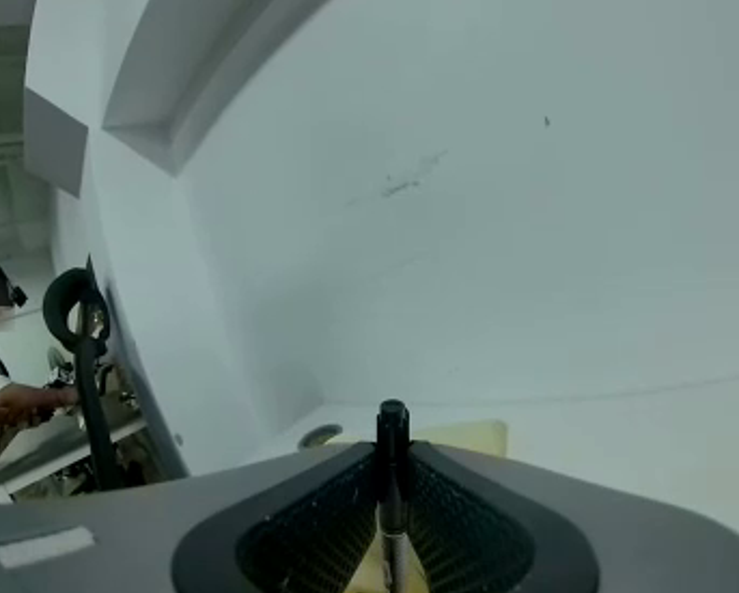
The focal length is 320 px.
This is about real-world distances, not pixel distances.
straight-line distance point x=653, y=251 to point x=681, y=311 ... 0.065 metres
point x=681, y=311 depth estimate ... 0.225 metres
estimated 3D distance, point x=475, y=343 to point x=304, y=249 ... 0.298 metres
